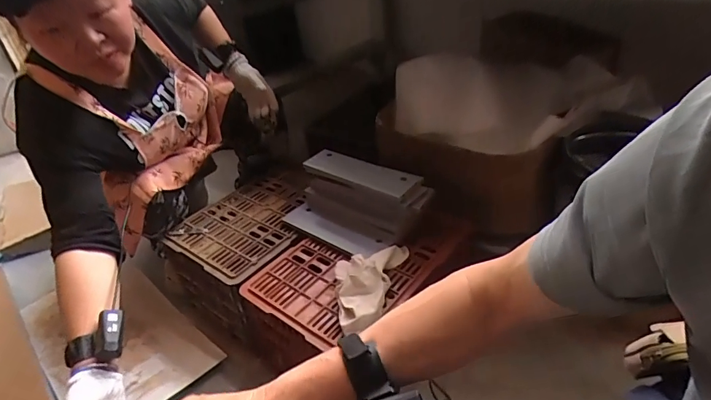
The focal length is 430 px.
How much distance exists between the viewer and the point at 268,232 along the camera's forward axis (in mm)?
975

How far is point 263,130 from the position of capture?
1.118m

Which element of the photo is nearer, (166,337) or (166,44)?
(166,44)

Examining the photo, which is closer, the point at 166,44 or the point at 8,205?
the point at 166,44

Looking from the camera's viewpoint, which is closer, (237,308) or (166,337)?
(237,308)

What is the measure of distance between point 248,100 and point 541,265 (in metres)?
0.873

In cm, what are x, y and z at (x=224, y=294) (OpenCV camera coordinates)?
(-28.5, 20.6, 92.3)

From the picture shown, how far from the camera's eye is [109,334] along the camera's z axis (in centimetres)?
59.3

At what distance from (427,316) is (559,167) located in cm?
62.1

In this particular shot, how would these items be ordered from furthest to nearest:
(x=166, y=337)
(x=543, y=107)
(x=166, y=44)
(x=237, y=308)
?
1. (x=543, y=107)
2. (x=166, y=337)
3. (x=237, y=308)
4. (x=166, y=44)

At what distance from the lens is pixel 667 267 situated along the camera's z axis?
0.733ft

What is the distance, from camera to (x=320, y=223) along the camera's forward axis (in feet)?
3.134

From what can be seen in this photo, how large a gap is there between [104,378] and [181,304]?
53.1 cm

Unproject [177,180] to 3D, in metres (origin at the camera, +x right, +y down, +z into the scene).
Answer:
(-0.395, -0.043, 0.940)

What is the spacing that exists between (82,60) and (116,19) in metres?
0.080

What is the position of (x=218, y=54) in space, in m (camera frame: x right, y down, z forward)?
(-0.306, -0.324, 0.949)

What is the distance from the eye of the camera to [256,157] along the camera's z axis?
1203 millimetres

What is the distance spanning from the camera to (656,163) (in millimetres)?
222

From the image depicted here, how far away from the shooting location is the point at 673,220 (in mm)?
214

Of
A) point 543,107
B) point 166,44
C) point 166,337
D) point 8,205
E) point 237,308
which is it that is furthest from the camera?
point 8,205

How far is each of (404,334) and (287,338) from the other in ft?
1.539

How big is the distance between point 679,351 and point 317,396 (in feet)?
1.204

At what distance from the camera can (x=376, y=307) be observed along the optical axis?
0.731 metres
